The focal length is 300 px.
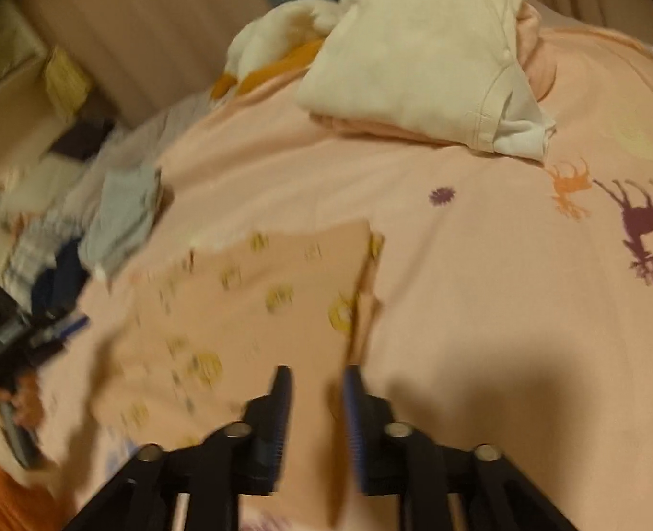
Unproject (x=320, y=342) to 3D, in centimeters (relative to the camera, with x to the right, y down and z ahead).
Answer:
(-0.4, 5.1, 19.2)

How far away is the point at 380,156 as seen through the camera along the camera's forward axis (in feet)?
0.981

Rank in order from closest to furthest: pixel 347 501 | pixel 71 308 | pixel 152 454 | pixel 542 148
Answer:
pixel 152 454, pixel 347 501, pixel 542 148, pixel 71 308

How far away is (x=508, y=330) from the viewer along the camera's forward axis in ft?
0.477

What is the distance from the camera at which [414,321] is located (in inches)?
6.99

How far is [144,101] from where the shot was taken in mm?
1104

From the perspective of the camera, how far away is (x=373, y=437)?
7.3 centimetres

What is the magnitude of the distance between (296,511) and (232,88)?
104.6cm

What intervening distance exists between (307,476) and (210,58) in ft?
4.537

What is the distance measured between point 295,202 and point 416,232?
146mm

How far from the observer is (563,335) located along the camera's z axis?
126mm

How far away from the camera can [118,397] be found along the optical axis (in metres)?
0.259

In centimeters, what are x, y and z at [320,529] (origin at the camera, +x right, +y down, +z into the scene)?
(-0.3, 14.4, 11.4)

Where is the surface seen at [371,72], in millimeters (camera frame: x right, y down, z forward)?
(47, -204, 261)

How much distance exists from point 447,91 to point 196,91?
4.174ft

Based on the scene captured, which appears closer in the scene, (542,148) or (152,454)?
(152,454)

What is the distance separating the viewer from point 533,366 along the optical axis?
0.413 ft

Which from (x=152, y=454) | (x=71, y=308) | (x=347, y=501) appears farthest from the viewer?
(x=71, y=308)

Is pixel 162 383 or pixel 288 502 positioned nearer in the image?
pixel 288 502

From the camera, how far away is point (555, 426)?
0.100 meters

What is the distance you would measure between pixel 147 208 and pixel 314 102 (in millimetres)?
399

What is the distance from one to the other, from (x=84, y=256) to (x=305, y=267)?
612 millimetres

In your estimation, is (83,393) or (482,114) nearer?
(482,114)
